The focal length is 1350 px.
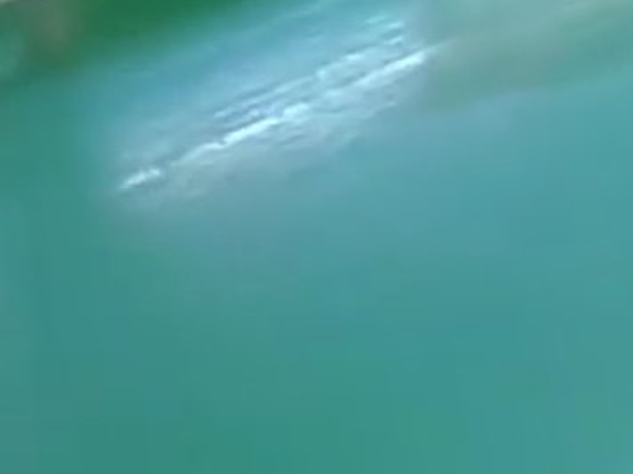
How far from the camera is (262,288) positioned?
38.83 inches

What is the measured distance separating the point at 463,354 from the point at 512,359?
0.042 metres

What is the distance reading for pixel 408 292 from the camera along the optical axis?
103.4cm

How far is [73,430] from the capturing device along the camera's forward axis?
86.3 cm

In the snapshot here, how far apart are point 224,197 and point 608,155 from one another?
1.043ft

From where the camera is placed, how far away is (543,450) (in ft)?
3.523

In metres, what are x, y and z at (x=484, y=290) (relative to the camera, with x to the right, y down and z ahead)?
(0.129, 0.041, 1.060)

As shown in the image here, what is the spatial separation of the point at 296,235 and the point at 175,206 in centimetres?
9.9

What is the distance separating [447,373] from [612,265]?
161 mm

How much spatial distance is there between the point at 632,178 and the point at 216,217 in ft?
1.123

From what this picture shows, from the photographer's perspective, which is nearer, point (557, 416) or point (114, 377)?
point (114, 377)

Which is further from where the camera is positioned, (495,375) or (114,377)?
(495,375)

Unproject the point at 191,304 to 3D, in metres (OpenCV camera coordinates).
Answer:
(-0.089, 0.048, 0.954)

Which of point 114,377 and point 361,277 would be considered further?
point 361,277

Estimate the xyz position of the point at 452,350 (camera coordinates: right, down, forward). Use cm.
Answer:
(10.4, 8.7, 105.2)

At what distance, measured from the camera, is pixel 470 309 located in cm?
105.8

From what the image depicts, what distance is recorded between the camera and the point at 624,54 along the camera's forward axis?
1.058m

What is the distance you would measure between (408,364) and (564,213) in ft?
0.572

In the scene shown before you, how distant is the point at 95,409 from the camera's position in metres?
0.880

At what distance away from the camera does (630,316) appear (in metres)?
1.092

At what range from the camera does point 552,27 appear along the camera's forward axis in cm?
104.5
